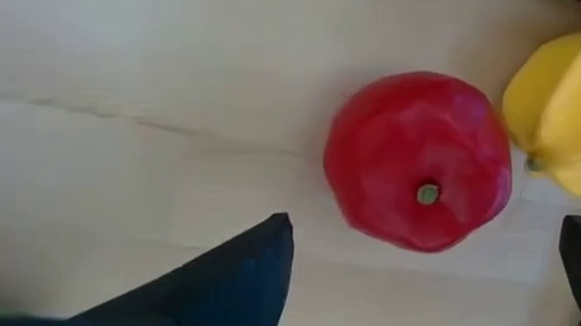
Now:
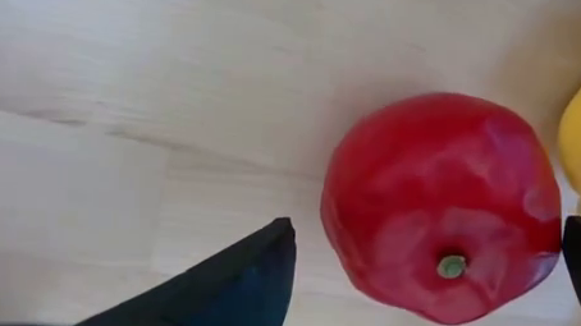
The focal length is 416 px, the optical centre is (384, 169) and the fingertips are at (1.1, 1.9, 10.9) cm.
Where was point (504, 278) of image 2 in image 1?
[471, 202]
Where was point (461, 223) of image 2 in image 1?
[433, 158]
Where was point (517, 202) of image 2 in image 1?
[475, 140]
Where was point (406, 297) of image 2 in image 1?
[391, 225]
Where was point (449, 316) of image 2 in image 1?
[428, 240]
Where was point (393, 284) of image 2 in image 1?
[380, 215]
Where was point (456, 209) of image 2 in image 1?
[428, 147]
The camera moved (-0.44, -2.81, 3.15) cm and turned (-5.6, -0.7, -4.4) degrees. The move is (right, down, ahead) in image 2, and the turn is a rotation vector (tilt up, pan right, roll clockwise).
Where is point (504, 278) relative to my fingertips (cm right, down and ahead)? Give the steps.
In image 1: (471, 202)
Lens distortion: small
Without the rotation = (471, 202) rotated by (5.6, 0.7, 4.4) degrees = (475, 168)
Parallax in y = 168 - 278 = -110 px
Pixels from centre = 168 - 169 = -1 px
Depth = (focal length * move down - pixels from centre * move ahead) / parallax = (416 * (-2.81) - (-1) * 3.15) / (-110) = (-1168.96 - (-3.15)) / (-110) = -1165.81 / (-110) = 10.6 cm
Right of the camera = (x - centre x) * depth / focal length = (504 - 384) * 10.6 / 416 = 3.1 cm
Down from the camera = (y - centre y) * depth / focal length = (278 - 169) * 10.6 / 416 = 2.8 cm
Offset = (right, down, depth) - fingertips = (3.1, 2.8, 10.6) - (1.1, 1.9, 10.9) = (2.0, 0.9, -0.3) cm
Would closing now pinch that exact spot? maybe
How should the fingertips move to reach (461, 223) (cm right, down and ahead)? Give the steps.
In image 1: (433, 158)
Lens distortion: small
Without the rotation = (433, 158) rotated by (5.6, 0.7, 4.4) degrees = (441, 121)
Parallax in y = 121 - 223 = -102 px
Pixels from centre = 121 - 169 = -48 px
Depth = (focal length * move down - pixels from centre * move ahead) / parallax = (416 * (-2.81) - (-48) * 3.15) / (-102) = (-1168.96 - (-151.2)) / (-102) = -1017.76 / (-102) = 10.0 cm
Right of the camera = (x - centre x) * depth / focal length = (461 - 384) * 10.0 / 416 = 1.9 cm
Down from the camera = (y - centre y) * depth / focal length = (223 - 169) * 10.0 / 416 = 1.3 cm
Offset = (right, down, depth) - fingertips = (1.9, 1.3, 10.0) - (1.1, 1.9, 10.9) = (0.8, -0.6, -0.9) cm
Would closing now pinch that exact spot? yes
